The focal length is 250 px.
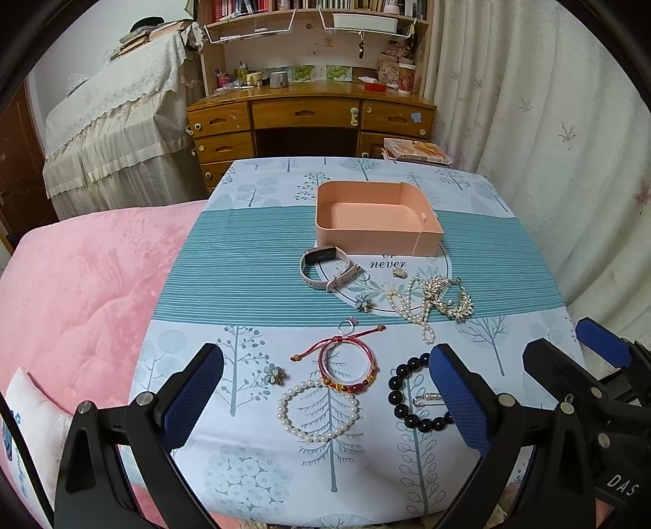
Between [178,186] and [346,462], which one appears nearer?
[346,462]

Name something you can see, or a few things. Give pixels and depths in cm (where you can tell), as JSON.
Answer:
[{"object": "red cord bracelet", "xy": [348, 364]}, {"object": "covered cabinet", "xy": [114, 134]}, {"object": "empty peach box", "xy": [376, 222], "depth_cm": 39.8}, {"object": "white pearl bracelet", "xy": [317, 411]}, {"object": "pink bed", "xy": [81, 285]}, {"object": "pink smart band", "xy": [326, 269]}]

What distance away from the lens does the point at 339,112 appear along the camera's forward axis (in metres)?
0.937

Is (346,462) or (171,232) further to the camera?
(171,232)

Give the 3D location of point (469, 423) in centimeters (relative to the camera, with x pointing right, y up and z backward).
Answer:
(5.1, -5.2, -6.6)

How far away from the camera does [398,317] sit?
29.0 centimetres

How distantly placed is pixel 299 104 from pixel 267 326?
3.386 ft

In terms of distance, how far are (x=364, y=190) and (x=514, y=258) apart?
30.1cm

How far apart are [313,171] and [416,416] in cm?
48.4

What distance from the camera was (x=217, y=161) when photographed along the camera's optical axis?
3.704ft

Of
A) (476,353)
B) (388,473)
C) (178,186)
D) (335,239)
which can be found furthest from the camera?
(178,186)

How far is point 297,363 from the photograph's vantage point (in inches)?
10.07

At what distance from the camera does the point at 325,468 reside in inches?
7.30

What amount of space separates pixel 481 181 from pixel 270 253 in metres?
0.557

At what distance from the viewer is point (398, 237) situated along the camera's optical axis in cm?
32.6

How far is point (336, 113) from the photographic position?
0.940 metres

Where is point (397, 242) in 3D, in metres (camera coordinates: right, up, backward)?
(0.101, 0.047, -0.332)

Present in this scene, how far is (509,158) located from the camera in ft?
1.709
